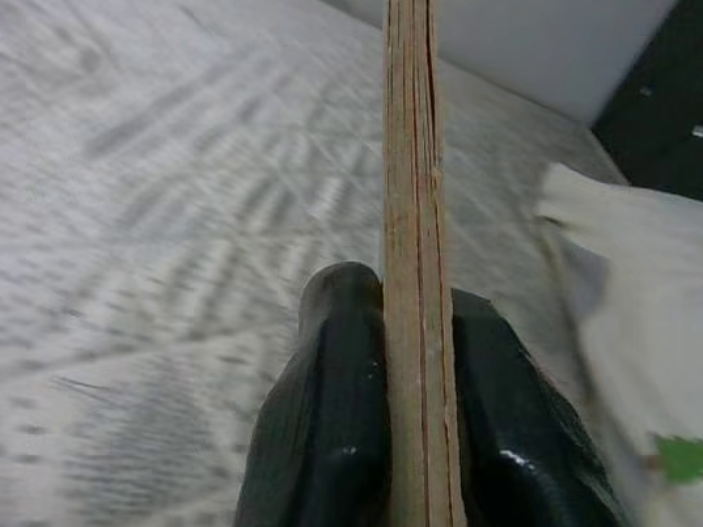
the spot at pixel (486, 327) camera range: 7.1 cm.
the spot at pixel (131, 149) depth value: 49.9 cm.
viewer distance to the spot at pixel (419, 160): 7.9 cm.
